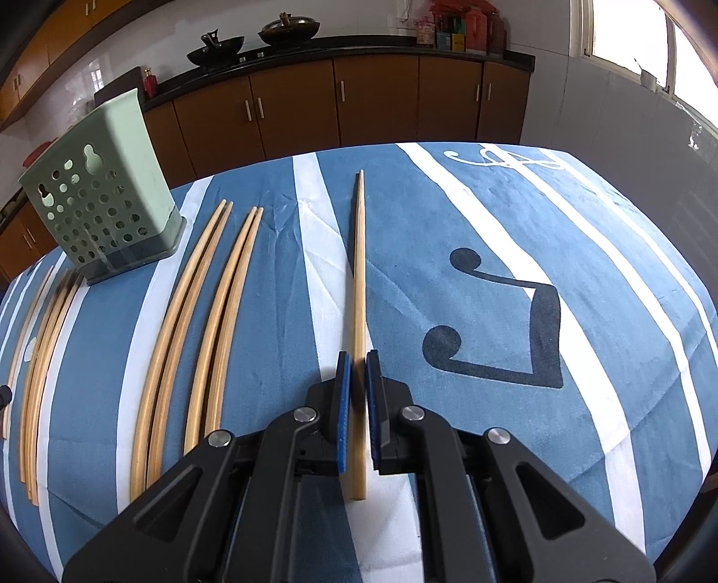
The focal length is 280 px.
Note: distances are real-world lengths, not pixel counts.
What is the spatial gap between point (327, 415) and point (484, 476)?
48mm

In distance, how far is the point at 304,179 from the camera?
0.26 m

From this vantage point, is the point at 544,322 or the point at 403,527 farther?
the point at 544,322

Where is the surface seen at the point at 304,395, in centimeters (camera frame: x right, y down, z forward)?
(-2.5, 4.9, 12.1)

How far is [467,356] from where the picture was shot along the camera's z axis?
0.13m

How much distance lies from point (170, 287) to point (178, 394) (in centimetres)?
8.9

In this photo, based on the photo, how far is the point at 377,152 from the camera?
29.9cm

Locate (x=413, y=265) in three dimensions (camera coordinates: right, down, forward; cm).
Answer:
(3.5, -1.6, 17.4)

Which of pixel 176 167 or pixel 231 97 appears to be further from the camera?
pixel 176 167

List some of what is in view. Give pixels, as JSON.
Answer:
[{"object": "green holder", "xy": [99, 197]}]

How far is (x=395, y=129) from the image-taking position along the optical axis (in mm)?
1238

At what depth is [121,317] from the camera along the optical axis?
0.509 feet

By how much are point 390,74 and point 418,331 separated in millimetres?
1358

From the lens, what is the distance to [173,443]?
102mm

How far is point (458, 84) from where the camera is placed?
1068mm

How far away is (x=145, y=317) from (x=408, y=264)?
0.621ft

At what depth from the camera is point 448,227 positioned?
0.658ft

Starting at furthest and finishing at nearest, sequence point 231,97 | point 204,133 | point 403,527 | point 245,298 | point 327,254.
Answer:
point 204,133, point 231,97, point 327,254, point 245,298, point 403,527
